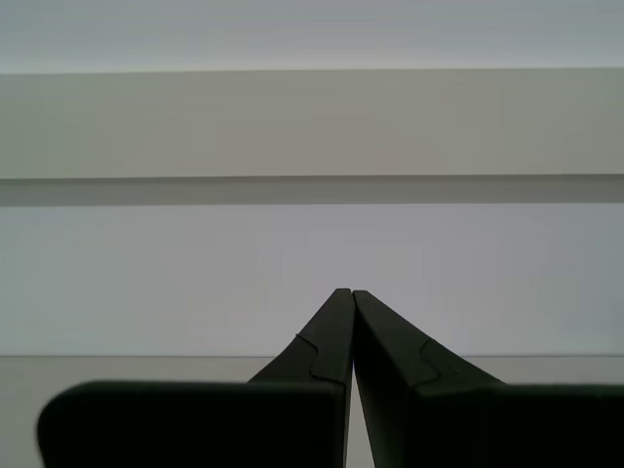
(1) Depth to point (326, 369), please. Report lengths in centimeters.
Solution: 6.1 centimeters
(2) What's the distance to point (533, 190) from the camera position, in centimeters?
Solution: 41.1 centimeters
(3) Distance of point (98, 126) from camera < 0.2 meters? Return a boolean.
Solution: False
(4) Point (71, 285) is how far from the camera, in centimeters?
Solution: 45.2 centimeters
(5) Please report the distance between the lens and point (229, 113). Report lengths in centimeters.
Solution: 35.7 centimeters
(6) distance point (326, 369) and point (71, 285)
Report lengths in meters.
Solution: 0.494 meters
